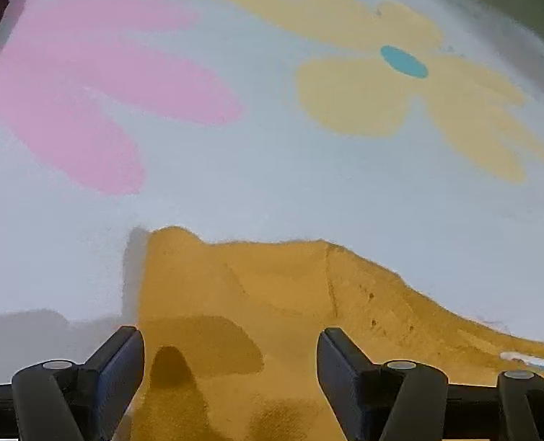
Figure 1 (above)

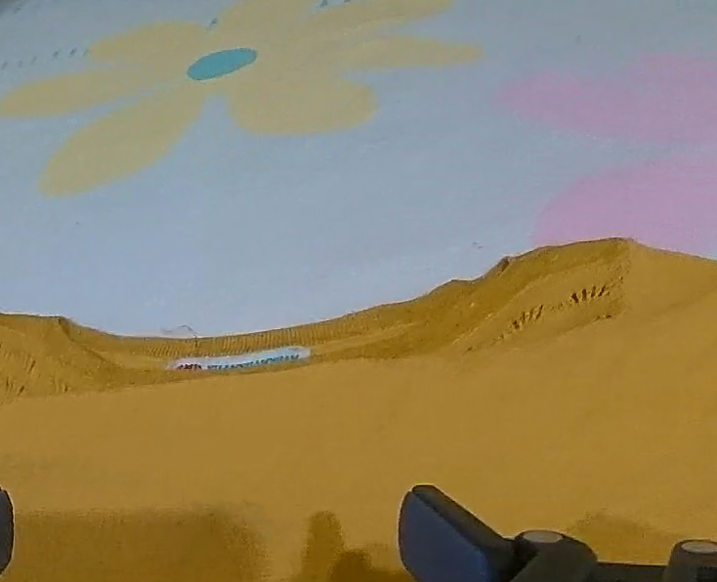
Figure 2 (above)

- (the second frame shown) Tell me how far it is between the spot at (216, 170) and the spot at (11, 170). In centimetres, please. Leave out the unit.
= 14.8
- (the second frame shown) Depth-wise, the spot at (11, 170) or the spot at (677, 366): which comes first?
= spot at (677, 366)
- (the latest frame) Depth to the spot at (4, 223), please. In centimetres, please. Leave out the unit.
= 37.8
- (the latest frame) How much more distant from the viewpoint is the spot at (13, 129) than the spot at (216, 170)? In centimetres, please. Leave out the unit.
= 8.1
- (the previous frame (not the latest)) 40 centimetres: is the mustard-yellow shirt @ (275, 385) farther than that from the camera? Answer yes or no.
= no
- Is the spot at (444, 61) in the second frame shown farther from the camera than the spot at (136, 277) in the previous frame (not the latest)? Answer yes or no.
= yes
